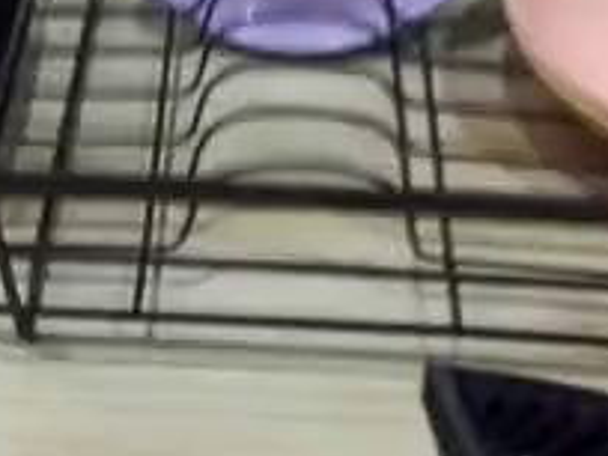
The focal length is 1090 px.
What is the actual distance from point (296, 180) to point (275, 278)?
0.05 meters

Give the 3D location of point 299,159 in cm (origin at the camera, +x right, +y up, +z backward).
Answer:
(-0.3, 2.8, -45.2)

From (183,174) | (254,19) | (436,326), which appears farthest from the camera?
(254,19)

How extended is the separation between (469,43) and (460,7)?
0.03 meters

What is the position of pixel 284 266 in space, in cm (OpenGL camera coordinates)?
(-0.8, -1.5, -41.4)

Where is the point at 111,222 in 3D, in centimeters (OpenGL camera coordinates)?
(-7.5, 0.2, -42.0)

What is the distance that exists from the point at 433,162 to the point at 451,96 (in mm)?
43

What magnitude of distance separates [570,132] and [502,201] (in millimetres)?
174

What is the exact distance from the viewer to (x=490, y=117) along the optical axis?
478mm

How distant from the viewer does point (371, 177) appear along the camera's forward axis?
1.472 feet

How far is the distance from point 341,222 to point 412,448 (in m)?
0.10

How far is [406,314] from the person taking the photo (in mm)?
404

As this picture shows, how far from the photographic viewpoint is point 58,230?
414 millimetres

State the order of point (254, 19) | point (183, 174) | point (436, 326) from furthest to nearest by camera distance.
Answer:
point (254, 19), point (183, 174), point (436, 326)

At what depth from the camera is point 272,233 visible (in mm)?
424

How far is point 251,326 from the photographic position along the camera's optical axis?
1.278ft

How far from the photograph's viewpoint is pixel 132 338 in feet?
1.26

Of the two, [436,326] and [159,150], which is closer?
[436,326]

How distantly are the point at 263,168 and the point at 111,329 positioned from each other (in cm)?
10.0

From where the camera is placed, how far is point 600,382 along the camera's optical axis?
0.39 m

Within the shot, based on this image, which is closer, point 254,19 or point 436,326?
point 436,326

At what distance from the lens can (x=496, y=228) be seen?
43.5 centimetres
